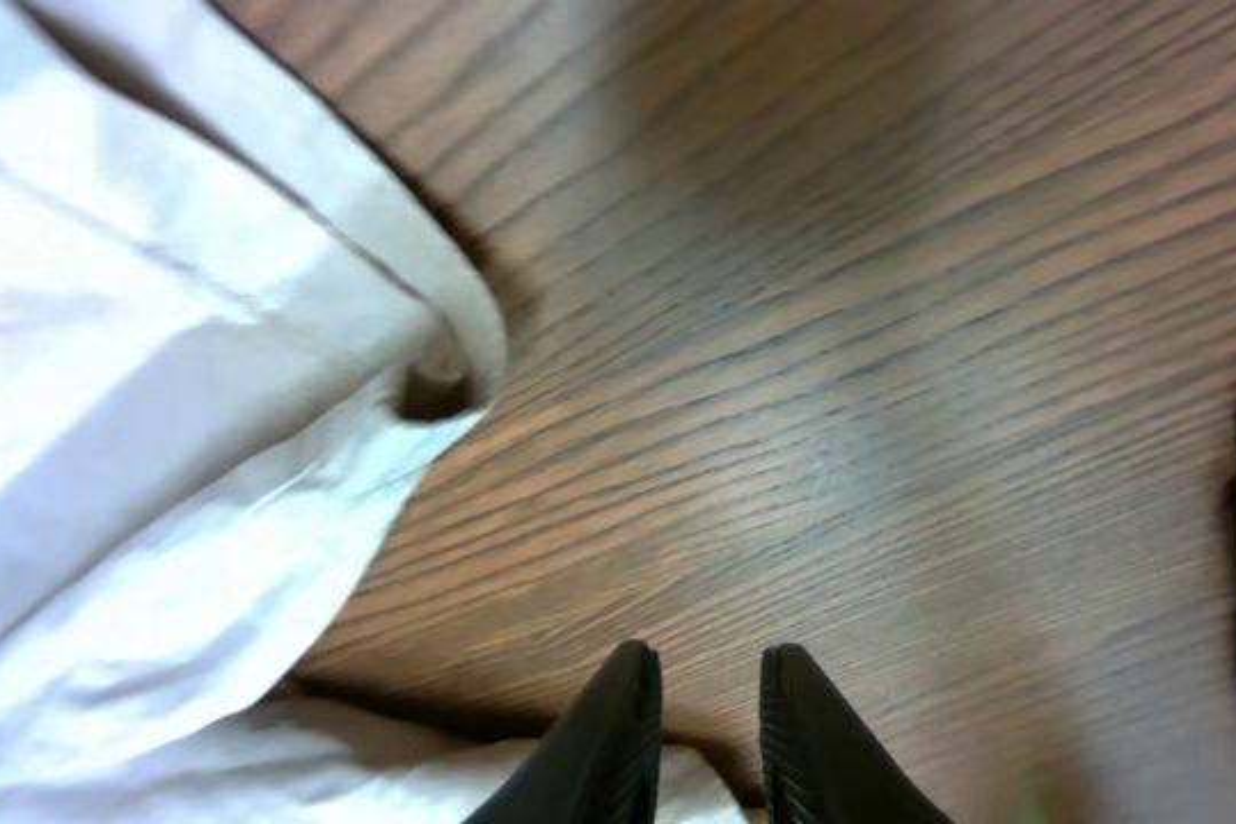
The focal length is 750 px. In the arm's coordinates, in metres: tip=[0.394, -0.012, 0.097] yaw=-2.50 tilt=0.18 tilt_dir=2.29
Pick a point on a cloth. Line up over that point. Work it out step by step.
Cloth: pixel (243, 335)
Where the gripper would land: (704, 302)
Error right in the image: about -0.119 m
Error up in the image: about -0.011 m
Image right, in the arm's axes = (cos(yaw), sin(yaw)) = (cos(-2.50), sin(-2.50)) = (-0.801, -0.598)
Image up, in the arm's axes = (-sin(yaw), cos(yaw)) = (0.598, -0.801)
Move = error right * image right + error up * image up = -0.119 * (-0.801, -0.598) + (-0.011) * (0.598, -0.801) = (0.089, 0.080) m
Target = tip + move = (0.394, -0.012) + (0.089, 0.080) = (0.483, 0.068) m
Length of the move = sqrt(0.089^2 + 0.080^2) = 0.120 m
Lined up before moving (within 0.02 m)? 0.120 >= 0.02, so no
